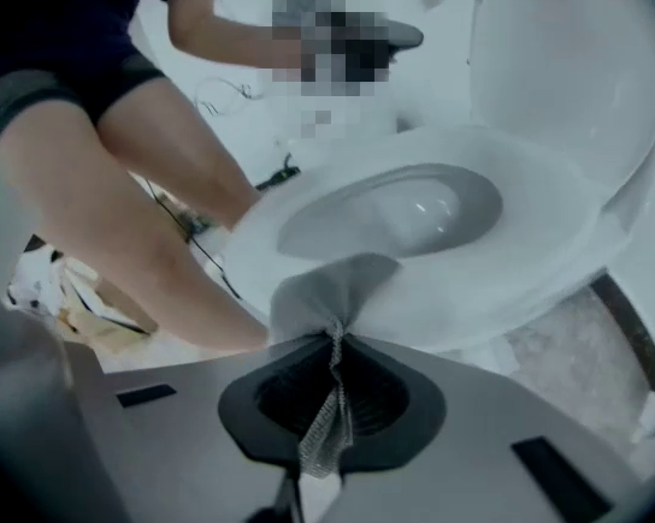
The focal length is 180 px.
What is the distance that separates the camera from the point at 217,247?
1.290 metres

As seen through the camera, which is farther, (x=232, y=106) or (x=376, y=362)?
(x=232, y=106)

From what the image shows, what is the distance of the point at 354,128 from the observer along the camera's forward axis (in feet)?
2.573

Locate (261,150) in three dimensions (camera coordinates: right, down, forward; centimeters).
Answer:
(-62.6, -102.0, 147.7)

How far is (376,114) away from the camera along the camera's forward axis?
74.5 cm

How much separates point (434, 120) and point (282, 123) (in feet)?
4.099

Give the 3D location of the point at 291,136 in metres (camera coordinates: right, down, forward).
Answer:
(-0.336, -1.128, 1.425)

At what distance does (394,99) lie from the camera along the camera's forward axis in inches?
35.87

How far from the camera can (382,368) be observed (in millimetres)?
71

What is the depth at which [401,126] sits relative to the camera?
101.4 centimetres

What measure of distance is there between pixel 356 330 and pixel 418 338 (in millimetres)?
44

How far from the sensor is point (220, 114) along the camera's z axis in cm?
119.3

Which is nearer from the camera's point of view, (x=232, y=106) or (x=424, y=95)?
(x=424, y=95)

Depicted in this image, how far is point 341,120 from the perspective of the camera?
75.4cm

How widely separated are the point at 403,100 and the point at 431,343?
1.349 metres

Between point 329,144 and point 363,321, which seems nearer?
point 363,321

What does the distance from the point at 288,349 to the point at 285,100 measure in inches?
71.87

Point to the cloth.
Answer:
(331,287)
